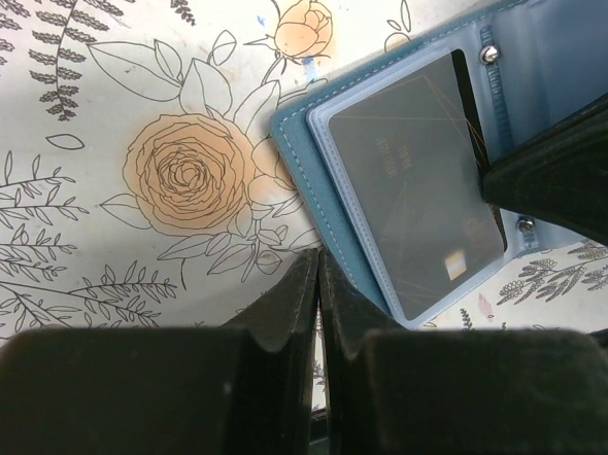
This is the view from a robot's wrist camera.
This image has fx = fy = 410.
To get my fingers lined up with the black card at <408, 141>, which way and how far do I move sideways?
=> It comes to 3 cm right.
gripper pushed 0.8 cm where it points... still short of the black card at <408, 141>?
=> yep
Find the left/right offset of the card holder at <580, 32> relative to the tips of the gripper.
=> 9 cm right, approximately.
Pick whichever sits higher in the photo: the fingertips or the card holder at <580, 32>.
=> The card holder at <580, 32> is higher in the photo.
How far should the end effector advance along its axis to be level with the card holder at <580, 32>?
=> Something like 6 cm.
